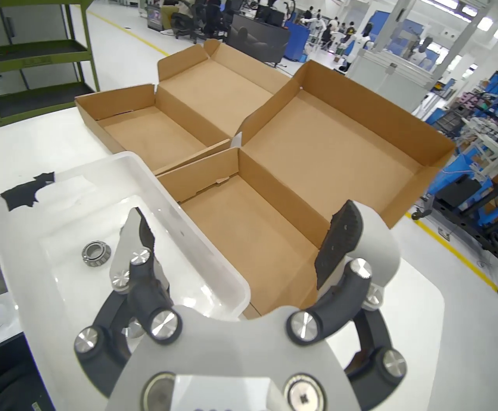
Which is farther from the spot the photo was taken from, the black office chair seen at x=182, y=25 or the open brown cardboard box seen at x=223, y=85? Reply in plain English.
The black office chair is further away.
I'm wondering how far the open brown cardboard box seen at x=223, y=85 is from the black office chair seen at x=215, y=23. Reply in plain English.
That's roughly 153.6 inches.
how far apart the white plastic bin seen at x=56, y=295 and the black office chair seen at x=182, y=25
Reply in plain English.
Close to 167.7 inches.
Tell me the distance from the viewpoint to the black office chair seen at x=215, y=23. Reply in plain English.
124.9 inches or so.
